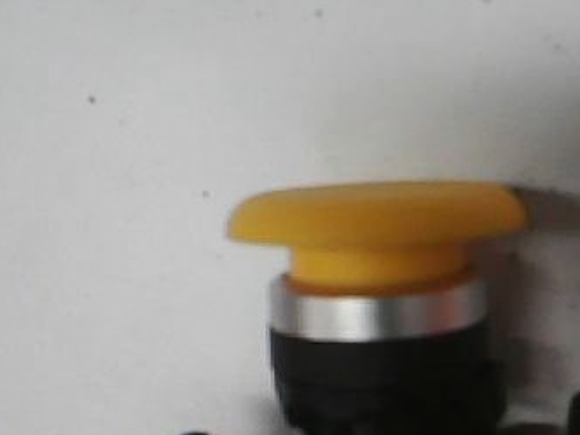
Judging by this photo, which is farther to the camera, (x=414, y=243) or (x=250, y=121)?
(x=250, y=121)

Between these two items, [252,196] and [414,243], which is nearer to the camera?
[414,243]

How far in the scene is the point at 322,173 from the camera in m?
0.135

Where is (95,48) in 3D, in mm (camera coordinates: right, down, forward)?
(-32, -28, 148)

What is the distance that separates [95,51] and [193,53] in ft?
0.058

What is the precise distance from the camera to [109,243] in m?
0.148

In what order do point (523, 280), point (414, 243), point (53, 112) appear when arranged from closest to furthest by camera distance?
point (414, 243), point (523, 280), point (53, 112)

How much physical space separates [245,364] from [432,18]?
0.062m

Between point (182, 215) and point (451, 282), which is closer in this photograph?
point (451, 282)

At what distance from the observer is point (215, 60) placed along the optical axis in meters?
0.141

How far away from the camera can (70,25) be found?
149 millimetres

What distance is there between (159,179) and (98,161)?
0.011 metres

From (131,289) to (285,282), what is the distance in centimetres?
4.7

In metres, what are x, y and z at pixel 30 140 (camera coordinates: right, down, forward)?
(-0.044, -0.013, 0.153)

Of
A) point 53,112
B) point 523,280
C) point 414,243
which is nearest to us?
point 414,243

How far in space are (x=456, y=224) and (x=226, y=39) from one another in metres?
0.057

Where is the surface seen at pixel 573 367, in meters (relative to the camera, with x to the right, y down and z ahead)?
(0.042, 0.022, 0.123)

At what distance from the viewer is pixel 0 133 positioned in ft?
0.508

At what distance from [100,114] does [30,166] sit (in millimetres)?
16

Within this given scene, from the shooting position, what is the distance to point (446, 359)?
0.103 metres

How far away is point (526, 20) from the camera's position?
12.4 centimetres

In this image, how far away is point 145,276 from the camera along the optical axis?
14.6cm

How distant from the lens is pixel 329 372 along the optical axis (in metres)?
0.104
